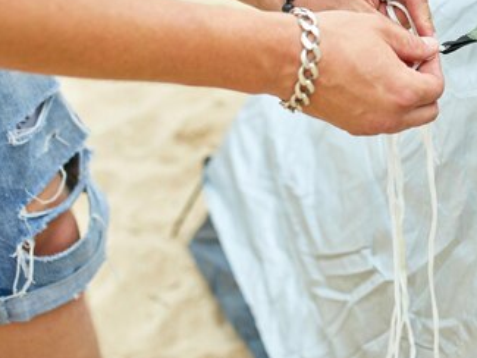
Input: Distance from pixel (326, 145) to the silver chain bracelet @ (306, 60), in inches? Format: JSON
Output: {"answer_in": 15.5}
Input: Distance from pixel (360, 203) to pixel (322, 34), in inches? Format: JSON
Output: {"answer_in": 13.5}
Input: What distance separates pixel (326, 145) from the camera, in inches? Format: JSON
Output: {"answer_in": 54.2}
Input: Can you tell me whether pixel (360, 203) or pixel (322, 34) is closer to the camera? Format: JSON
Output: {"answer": "pixel (322, 34)"}
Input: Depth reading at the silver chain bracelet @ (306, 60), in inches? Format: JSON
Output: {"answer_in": 38.9}
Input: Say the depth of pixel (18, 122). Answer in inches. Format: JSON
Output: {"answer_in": 42.9}
